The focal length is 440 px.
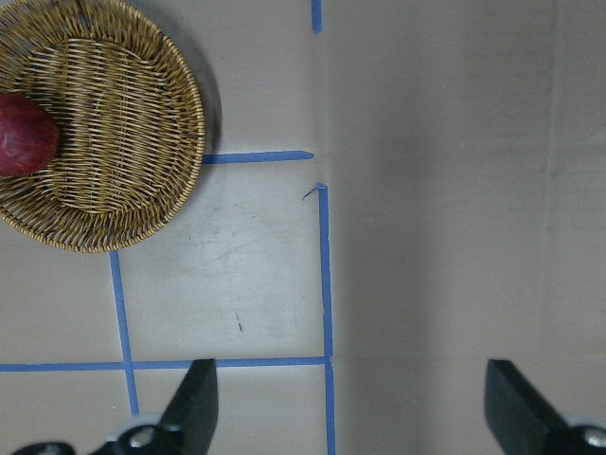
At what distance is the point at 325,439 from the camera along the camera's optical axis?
1.776ft

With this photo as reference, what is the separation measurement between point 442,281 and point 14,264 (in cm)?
48.4

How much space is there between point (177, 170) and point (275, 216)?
113 millimetres

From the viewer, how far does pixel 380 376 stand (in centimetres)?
52.0

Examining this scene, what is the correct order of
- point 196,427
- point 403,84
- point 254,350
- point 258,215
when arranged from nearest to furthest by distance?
1. point 196,427
2. point 403,84
3. point 258,215
4. point 254,350

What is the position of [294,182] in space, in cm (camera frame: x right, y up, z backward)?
(-1.9, 4.8, -47.2)

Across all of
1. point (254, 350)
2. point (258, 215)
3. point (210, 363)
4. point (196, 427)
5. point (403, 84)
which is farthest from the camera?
point (254, 350)

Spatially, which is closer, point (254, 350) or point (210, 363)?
point (210, 363)

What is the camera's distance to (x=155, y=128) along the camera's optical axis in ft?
1.498

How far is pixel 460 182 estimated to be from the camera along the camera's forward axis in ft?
1.531

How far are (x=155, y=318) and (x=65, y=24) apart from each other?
321mm

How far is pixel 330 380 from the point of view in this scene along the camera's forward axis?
0.522 m

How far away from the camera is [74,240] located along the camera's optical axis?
46.4 cm

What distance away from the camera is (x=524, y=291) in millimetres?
492

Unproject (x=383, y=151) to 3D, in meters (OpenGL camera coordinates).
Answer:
(0.076, 0.080, -0.462)

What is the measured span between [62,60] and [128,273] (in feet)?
0.760

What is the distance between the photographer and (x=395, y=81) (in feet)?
1.461

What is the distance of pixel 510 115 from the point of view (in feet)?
1.473

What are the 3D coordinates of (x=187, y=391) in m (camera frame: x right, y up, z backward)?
(-0.035, -0.047, -0.126)

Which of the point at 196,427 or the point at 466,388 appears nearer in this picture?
the point at 196,427

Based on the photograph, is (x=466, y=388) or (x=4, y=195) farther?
(x=466, y=388)

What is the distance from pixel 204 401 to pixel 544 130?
44.6cm

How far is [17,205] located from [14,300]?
125 millimetres
